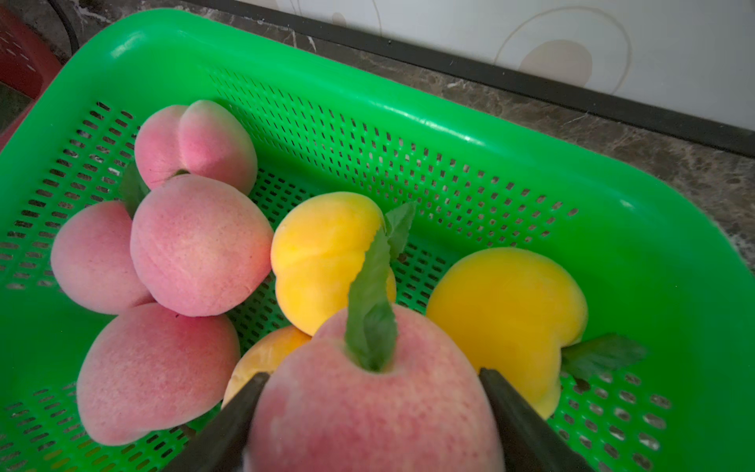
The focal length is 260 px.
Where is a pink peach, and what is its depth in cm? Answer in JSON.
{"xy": [368, 420], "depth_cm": 5.9}
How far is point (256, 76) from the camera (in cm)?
15.9
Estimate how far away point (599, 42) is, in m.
0.20
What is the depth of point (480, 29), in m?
0.24
